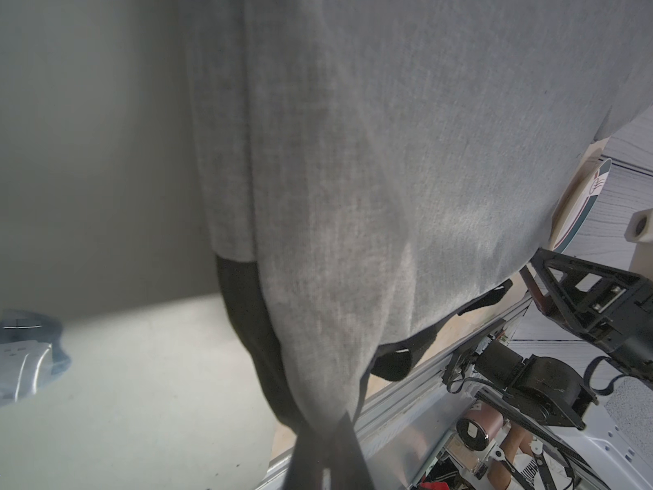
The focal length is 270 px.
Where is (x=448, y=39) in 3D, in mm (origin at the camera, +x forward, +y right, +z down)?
(86, 36, -58)

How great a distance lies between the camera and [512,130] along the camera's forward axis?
13.3cm

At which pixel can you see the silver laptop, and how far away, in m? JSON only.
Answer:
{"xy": [107, 402], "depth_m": 0.096}

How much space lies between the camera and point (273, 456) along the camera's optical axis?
194 millimetres

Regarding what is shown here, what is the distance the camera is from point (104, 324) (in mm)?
86

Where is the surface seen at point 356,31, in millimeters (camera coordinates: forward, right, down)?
(68, 7, -48)

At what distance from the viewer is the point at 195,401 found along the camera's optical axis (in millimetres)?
122

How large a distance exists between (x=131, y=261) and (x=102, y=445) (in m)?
0.076

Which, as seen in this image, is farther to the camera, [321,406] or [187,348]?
[187,348]

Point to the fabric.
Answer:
(404,170)

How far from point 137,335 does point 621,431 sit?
61.2 centimetres

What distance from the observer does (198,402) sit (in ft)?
0.404

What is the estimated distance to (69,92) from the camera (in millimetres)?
60

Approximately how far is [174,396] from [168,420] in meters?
0.013

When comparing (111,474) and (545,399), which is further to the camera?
(545,399)

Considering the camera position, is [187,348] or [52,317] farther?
[187,348]

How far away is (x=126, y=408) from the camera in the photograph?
0.332 ft

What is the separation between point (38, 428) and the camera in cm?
8.4

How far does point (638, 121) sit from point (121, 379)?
2.579 feet
